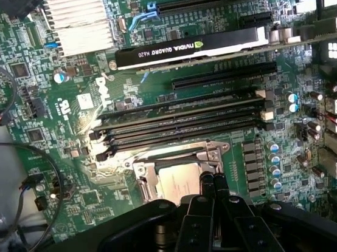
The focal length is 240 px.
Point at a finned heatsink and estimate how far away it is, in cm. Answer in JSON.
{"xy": [78, 13], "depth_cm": 18.3}
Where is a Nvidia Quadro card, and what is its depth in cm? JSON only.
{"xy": [188, 47], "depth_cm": 13.5}
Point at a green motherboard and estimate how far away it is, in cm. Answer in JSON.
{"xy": [203, 68], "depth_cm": 20.8}
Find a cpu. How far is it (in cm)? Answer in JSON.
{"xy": [181, 180], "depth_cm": 22.8}
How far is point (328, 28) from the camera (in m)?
0.17
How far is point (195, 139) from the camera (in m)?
0.23
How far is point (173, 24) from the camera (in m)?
0.20
